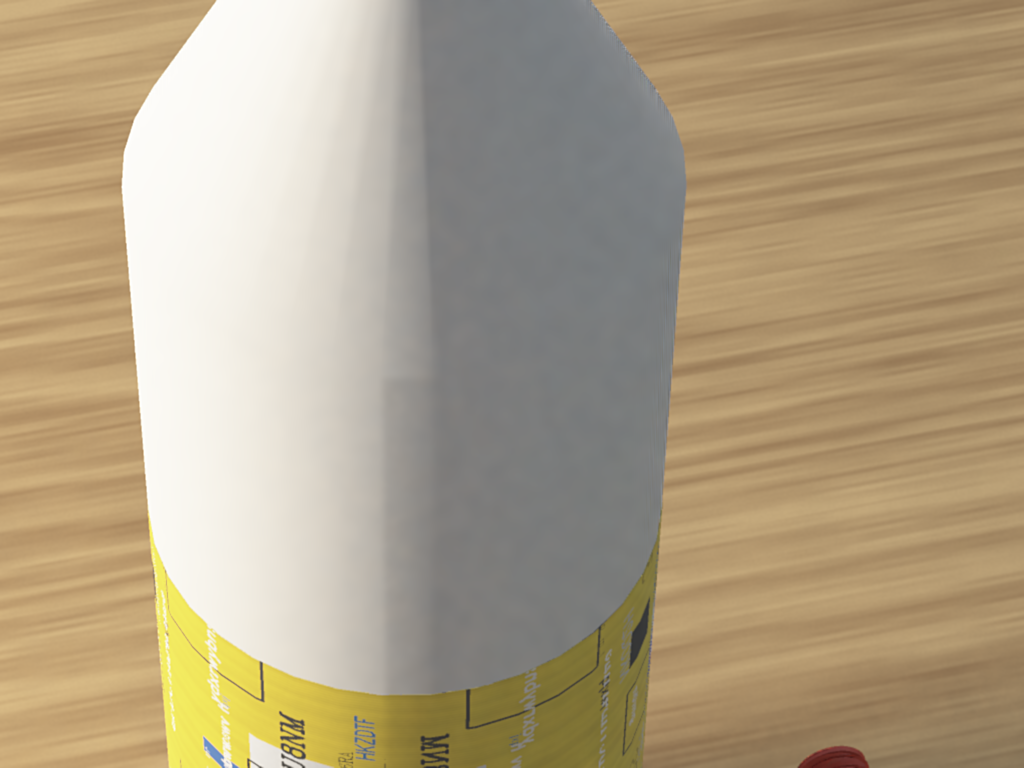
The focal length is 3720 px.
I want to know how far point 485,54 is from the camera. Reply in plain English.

Around 0.537 m.

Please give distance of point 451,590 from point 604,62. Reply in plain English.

Best guess: 0.090 m.

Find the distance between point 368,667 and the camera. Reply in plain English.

The depth is 0.604 m.

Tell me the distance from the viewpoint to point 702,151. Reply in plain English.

That's 0.916 m.

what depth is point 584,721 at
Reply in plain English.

It's roughly 0.635 m from the lens.

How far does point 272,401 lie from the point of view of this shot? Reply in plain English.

Its depth is about 0.562 m.

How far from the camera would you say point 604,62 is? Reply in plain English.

Roughly 0.560 m from the viewpoint.

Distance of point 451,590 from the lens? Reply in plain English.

Roughly 0.590 m from the viewpoint.

